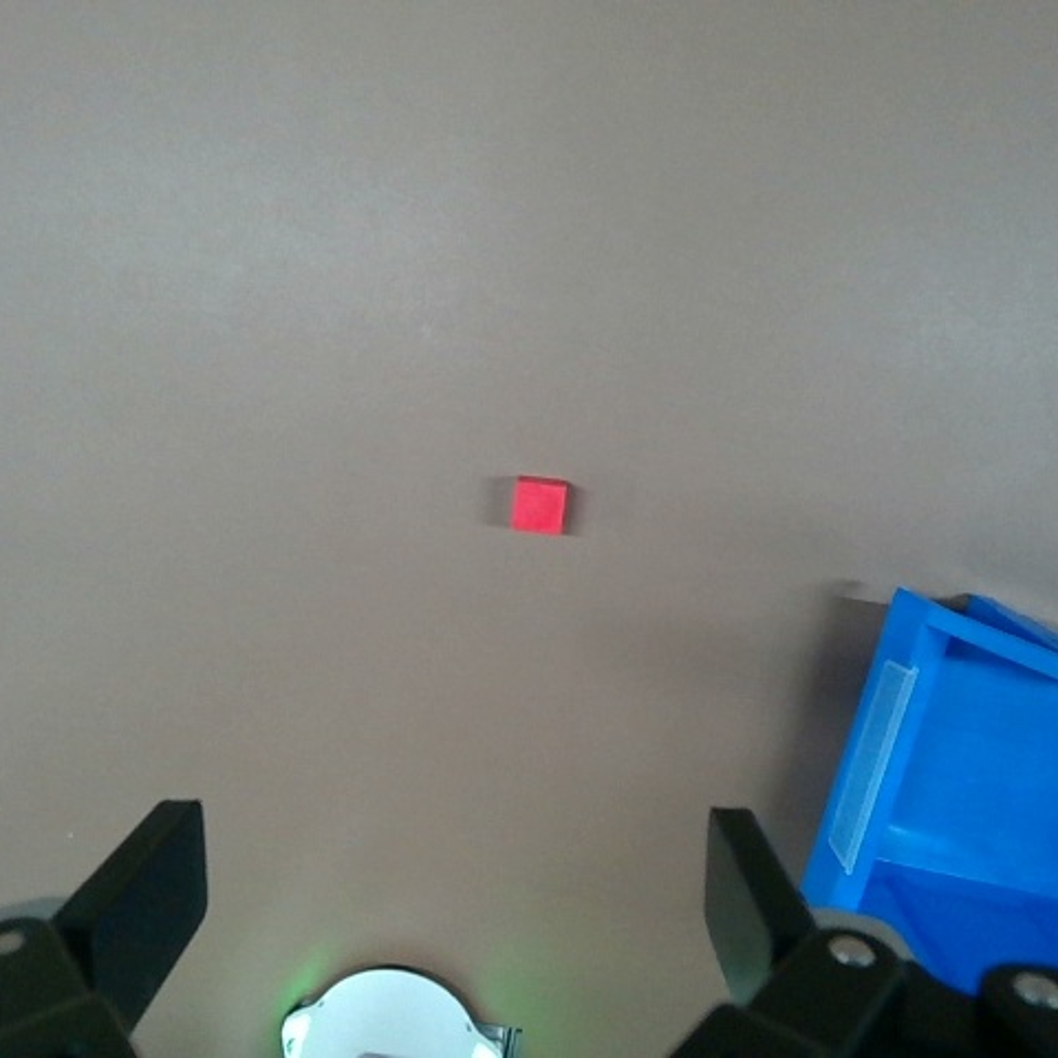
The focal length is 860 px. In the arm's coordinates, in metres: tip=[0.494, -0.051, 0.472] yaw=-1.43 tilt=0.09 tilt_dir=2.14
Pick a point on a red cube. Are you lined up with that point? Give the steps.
Red cube: pixel (538, 508)
Where the gripper would land: (551, 541)
Gap right in the image: about -0.008 m
Gap up in the image: about 0.027 m
Image right, in the arm's axes = (cos(yaw), sin(yaw)) = (cos(-1.43), sin(-1.43)) = (0.140, -0.990)
Image up, in the arm's axes = (-sin(yaw), cos(yaw)) = (0.990, 0.140)
Move = gap right * image right + gap up * image up = -0.008 * (0.140, -0.990) + 0.027 * (0.990, 0.140) = (0.026, 0.012) m
Goal = tip + move = (0.494, -0.051) + (0.026, 0.012) = (0.520, -0.039) m
Length of the move = sqrt(0.026^2 + 0.012^2) = 0.029 m
Lined up (within 0.02 m)? 0.029 >= 0.02, so no
